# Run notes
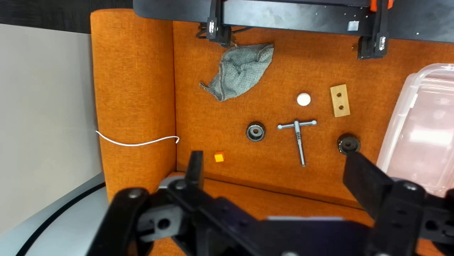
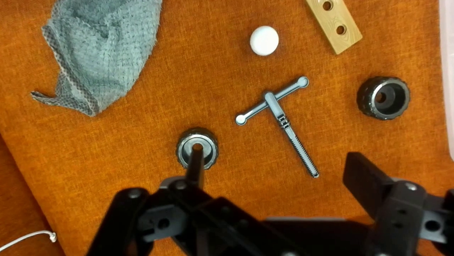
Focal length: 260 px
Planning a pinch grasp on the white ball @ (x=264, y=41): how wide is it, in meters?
Approx. 0.037 m.
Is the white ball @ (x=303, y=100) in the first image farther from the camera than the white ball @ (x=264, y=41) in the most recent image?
Yes.
